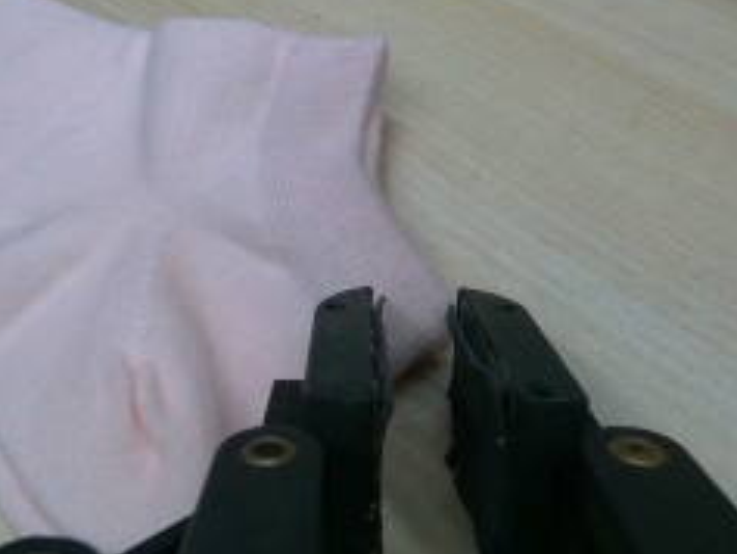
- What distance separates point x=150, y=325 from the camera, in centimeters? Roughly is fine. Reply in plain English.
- The distance from the camera to point x=150, y=325 is 10 cm.
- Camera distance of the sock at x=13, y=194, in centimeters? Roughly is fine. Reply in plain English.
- The sock at x=13, y=194 sits 12 cm from the camera.
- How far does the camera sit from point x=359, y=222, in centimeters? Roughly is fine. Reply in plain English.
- The camera is separated from point x=359, y=222 by 10 cm.
